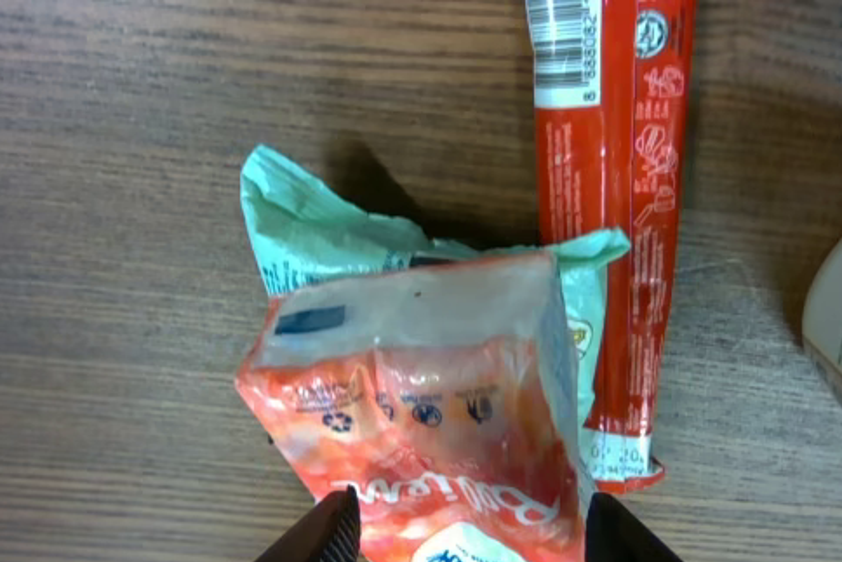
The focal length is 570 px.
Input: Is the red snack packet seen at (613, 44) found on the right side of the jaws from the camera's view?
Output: Yes
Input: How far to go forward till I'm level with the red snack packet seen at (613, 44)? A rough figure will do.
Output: ~0.05m
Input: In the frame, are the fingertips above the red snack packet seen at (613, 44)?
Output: No
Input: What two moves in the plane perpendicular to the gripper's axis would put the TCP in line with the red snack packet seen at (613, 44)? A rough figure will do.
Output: Right 0.03m / up 0.07m
